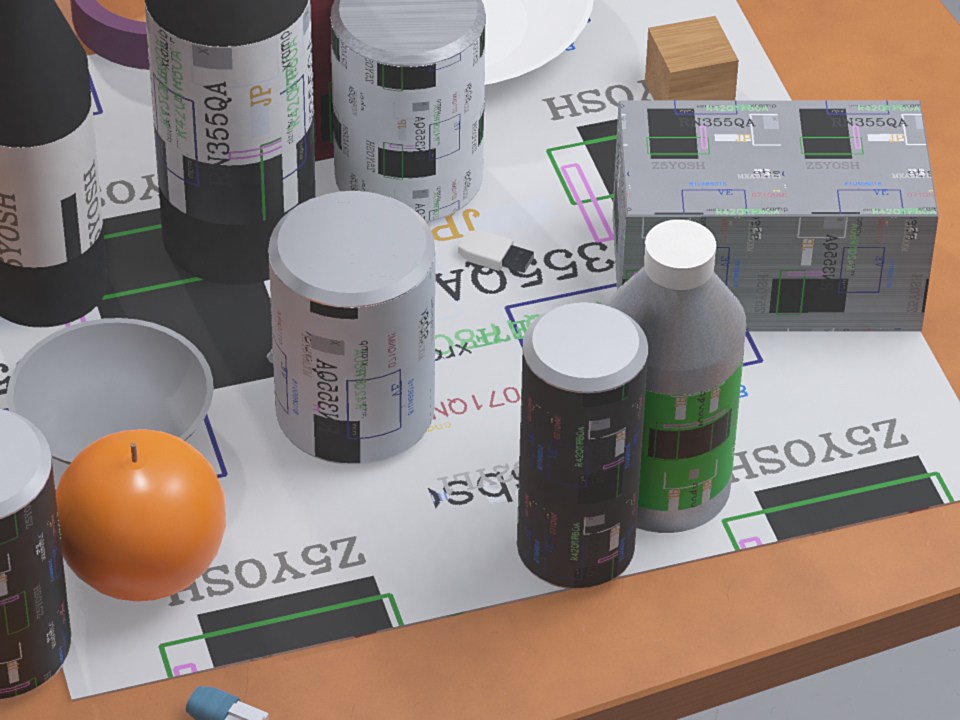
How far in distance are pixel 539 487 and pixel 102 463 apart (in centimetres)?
18.9

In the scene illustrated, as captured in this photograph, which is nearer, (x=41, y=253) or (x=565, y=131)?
(x=41, y=253)

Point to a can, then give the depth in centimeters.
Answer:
[353, 326], 151.2 centimeters

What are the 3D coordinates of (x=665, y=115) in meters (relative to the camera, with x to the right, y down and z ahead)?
(0.088, -0.116, 1.638)

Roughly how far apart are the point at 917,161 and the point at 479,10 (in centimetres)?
22.0

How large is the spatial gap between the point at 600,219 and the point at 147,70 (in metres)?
0.256

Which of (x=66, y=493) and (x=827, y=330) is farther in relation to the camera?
(x=827, y=330)

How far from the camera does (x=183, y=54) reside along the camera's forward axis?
1566 millimetres

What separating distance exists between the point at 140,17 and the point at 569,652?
482 millimetres

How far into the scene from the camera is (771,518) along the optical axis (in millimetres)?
1561

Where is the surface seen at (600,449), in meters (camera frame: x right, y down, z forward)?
(0.051, 0.038, 1.461)

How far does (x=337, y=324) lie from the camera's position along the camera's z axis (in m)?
1.511

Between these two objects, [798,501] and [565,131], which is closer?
[798,501]

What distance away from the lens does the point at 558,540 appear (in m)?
1.503

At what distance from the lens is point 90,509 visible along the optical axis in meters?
1.478

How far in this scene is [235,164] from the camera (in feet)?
5.274

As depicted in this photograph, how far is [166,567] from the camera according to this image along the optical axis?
148.2 cm

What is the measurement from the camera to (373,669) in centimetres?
149.8
